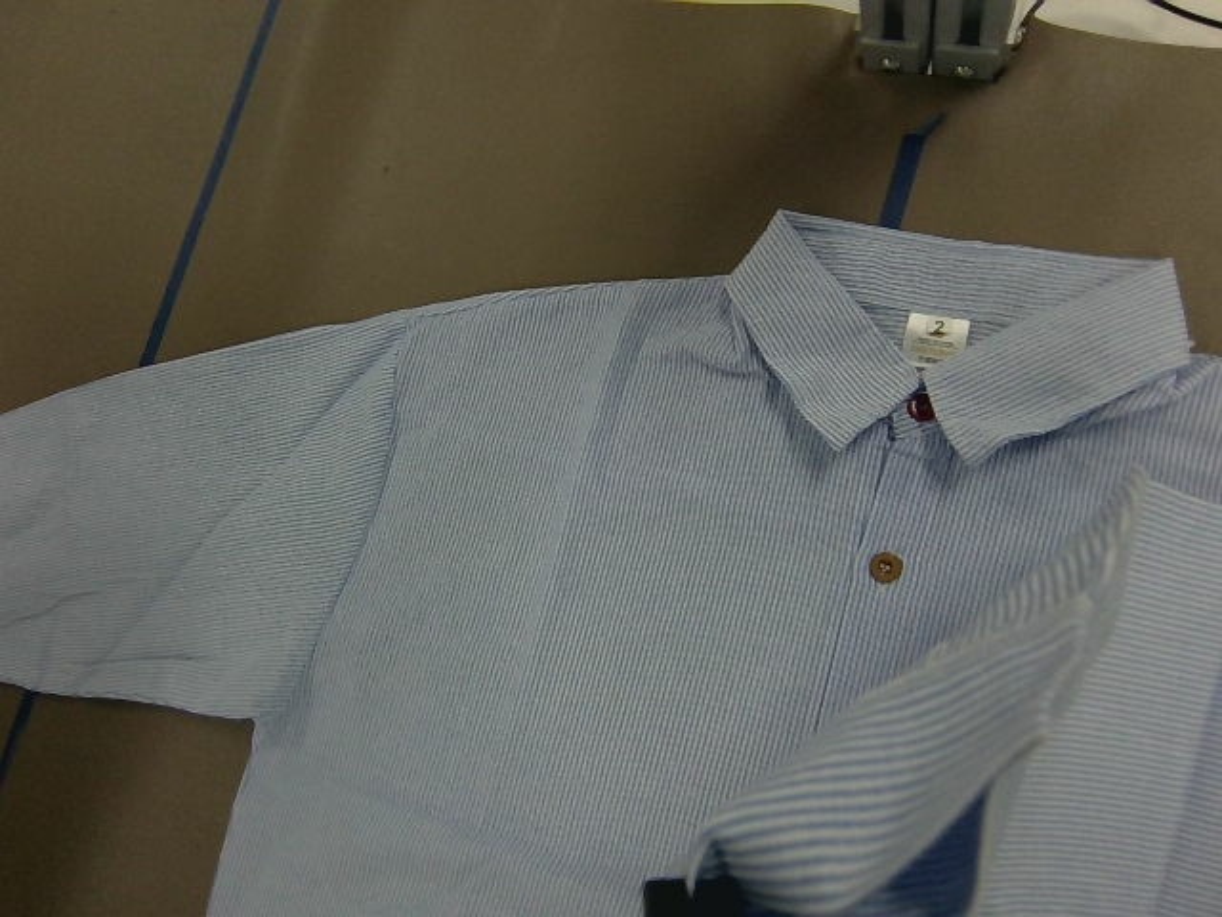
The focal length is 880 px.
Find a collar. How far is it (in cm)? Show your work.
Location: (1079, 329)
Edges: (742, 321), (1157, 375)
Apparent size = √((1157 − 742)² + (375 − 321)²) = 418 px
Real size ≈ 16.9 cm
Distance = focal length × real size ÷ apparent size = 880 × 16.9 ÷ 418 = 35.6 cm
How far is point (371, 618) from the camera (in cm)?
44.8
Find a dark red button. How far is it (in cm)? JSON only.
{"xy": [919, 405], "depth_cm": 38.7}
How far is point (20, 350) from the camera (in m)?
0.561
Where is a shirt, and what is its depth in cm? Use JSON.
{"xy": [520, 558], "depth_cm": 43.1}
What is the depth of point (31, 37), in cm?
61.2
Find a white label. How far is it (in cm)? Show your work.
Location: (936, 339)
Edges: (904, 338), (964, 345)
Apparent size = √((964 − 904)² + (345 − 338)²) = 60 px
Real size ≈ 2.6 cm
Distance = focal length × real size ÷ apparent size = 880 × 2.6 ÷ 60 = 38.1 cm
